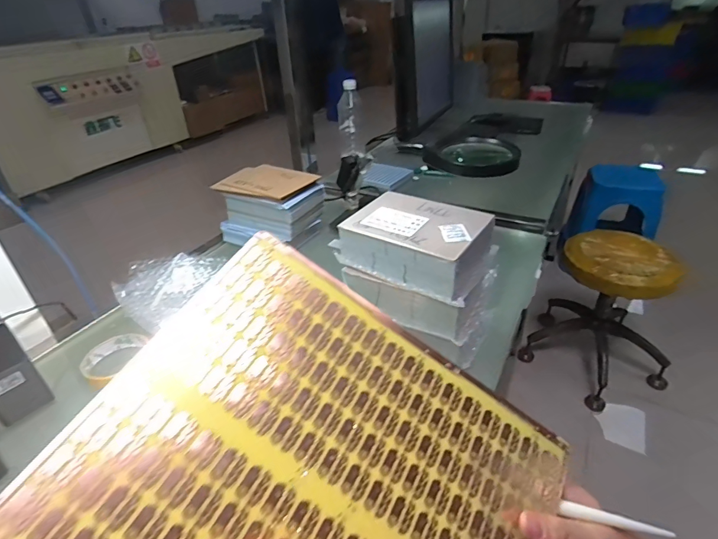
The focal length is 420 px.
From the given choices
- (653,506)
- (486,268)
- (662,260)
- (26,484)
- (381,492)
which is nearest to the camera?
(26,484)

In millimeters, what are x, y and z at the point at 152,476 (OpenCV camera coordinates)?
(-108, 108, 217)

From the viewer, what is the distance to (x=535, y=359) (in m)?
1.436

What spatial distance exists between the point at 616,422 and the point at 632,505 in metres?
0.277

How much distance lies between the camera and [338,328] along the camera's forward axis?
0.294 m

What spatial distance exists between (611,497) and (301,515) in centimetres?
155.9

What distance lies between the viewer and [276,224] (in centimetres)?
74.1

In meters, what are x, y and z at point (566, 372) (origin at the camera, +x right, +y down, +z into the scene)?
(0.713, 0.355, 1.428)

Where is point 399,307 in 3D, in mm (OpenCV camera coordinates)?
(49, 46, 503)

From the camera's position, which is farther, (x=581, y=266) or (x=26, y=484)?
(x=581, y=266)

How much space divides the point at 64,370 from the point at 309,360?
0.500 meters

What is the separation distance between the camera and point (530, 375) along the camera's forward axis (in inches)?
56.84

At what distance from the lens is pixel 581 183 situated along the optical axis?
5.846 feet

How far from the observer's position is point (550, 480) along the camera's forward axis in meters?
0.293

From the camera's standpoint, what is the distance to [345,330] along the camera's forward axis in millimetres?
295

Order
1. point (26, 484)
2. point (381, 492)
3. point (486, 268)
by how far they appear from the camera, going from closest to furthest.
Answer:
point (26, 484), point (381, 492), point (486, 268)

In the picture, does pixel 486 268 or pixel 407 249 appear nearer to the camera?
pixel 407 249

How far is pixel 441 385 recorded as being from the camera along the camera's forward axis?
299 millimetres

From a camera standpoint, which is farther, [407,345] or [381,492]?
[407,345]

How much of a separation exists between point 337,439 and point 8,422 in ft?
1.451

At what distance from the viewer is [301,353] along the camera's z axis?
0.906 ft

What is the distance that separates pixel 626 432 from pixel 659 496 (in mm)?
220

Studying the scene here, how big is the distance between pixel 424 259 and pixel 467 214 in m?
0.097
